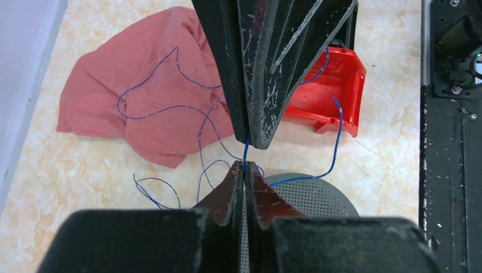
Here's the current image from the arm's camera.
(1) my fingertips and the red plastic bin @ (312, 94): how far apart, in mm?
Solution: 332 millimetres
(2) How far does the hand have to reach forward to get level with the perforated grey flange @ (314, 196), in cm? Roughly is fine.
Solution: 8 centimetres
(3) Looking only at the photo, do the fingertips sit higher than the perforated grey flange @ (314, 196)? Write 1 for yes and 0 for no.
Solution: 1
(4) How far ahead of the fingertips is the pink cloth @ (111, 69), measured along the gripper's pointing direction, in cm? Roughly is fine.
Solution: 31 centimetres
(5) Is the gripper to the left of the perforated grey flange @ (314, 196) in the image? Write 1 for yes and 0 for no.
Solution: 1
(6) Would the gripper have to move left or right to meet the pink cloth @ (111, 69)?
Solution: left
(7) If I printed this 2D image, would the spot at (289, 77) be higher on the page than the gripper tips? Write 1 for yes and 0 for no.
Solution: 1
